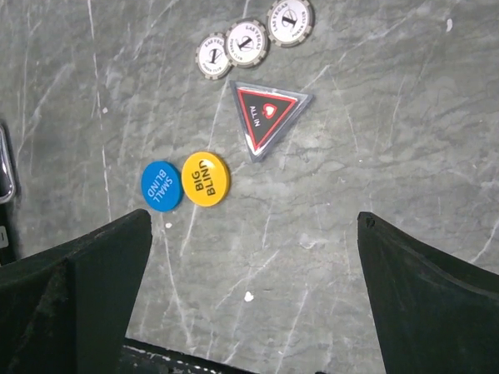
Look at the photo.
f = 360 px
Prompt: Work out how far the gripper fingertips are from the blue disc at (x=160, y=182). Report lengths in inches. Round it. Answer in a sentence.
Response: The blue disc at (x=160, y=182) is located 9 inches from the end effector's fingertips.

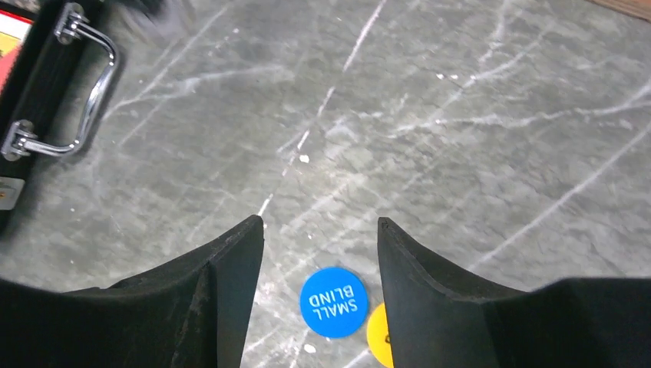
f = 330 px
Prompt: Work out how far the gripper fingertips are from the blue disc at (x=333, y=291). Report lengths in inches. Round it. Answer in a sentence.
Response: The blue disc at (x=333, y=291) is located 4 inches from the end effector's fingertips.

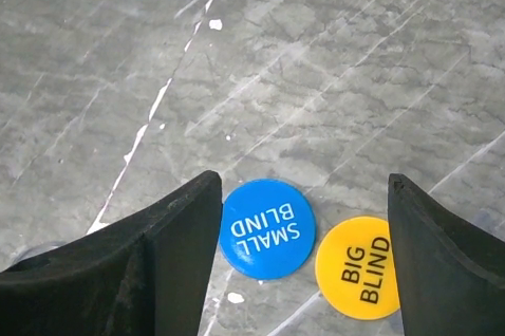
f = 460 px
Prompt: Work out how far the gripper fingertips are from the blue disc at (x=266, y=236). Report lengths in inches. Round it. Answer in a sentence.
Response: The blue disc at (x=266, y=236) is located 4 inches from the end effector's fingertips.

